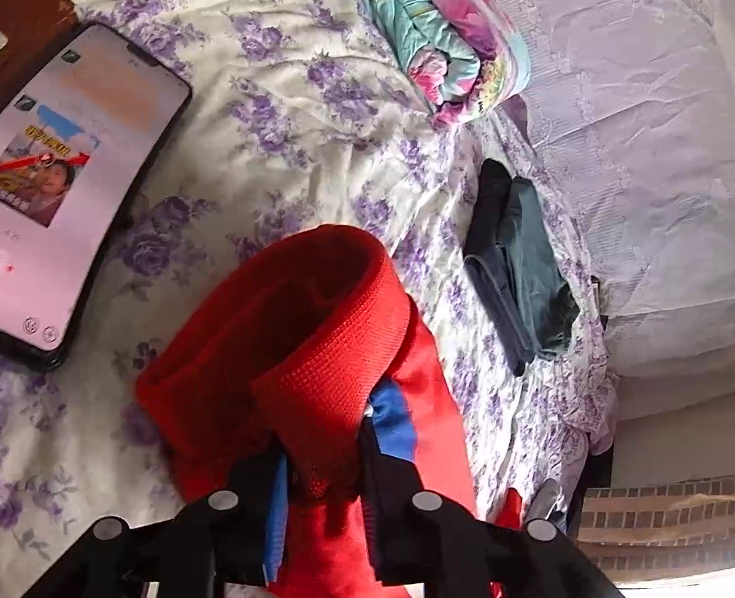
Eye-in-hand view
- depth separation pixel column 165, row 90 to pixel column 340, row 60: 5in.
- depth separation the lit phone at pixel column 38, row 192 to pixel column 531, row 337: 16in.
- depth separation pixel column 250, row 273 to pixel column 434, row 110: 10in.
